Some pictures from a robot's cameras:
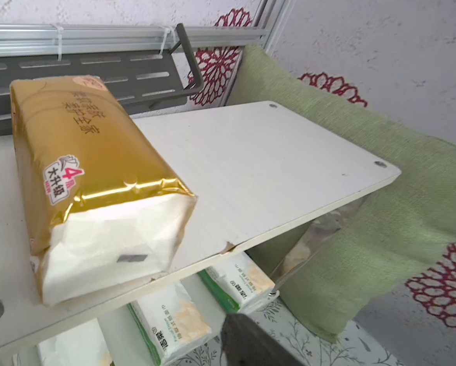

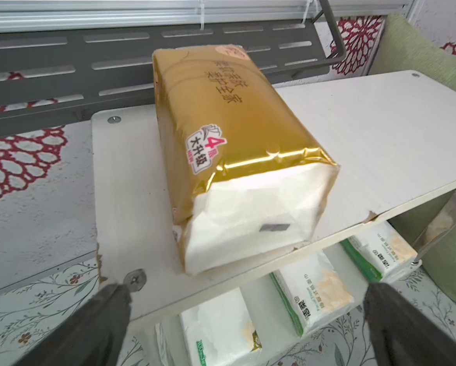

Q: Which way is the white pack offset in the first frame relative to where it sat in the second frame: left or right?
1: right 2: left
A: 2
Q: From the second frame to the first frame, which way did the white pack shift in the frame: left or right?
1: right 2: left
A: 2
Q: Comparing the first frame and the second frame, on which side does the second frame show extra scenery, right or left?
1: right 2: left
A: 2
